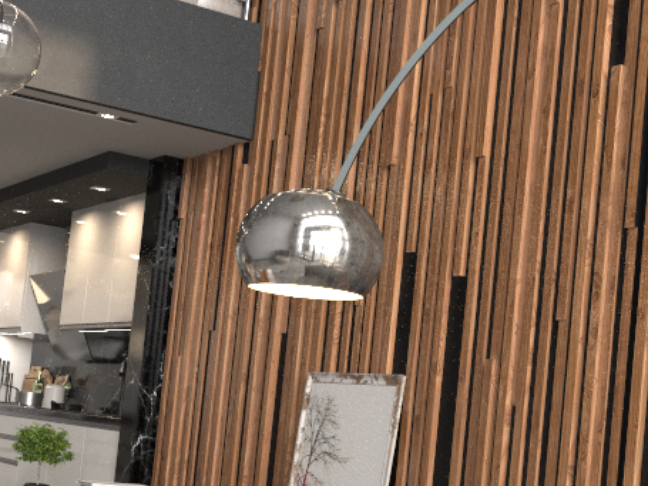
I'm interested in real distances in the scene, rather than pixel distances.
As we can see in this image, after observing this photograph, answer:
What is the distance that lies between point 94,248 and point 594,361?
4.85m

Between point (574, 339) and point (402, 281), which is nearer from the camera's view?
point (574, 339)

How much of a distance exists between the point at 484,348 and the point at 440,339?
0.85 feet

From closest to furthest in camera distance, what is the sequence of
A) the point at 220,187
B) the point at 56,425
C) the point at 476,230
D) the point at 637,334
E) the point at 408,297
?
the point at 637,334 < the point at 476,230 < the point at 408,297 < the point at 220,187 < the point at 56,425

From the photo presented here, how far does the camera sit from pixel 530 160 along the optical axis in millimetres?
4575

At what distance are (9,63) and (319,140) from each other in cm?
285

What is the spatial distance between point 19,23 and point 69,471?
16.2 feet

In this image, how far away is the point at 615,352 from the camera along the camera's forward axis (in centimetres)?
407

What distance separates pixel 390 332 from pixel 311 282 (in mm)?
2606

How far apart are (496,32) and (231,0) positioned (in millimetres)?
2079

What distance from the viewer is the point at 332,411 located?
534 centimetres

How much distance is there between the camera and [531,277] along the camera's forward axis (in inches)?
175

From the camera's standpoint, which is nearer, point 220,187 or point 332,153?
point 332,153

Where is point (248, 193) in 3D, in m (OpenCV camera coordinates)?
(-0.39, -0.25, 6.41)

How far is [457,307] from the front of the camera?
481 cm

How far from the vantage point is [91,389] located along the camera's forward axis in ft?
29.7

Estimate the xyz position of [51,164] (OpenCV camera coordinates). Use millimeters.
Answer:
(-1667, -474, 7674)

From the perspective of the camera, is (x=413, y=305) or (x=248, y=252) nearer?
(x=248, y=252)

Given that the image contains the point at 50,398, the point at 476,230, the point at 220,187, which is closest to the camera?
the point at 476,230

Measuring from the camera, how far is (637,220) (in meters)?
4.07

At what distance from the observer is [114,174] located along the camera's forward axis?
725cm

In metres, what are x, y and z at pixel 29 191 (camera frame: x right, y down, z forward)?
(-1.93, -0.33, 8.20)

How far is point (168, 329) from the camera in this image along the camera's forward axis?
6941mm
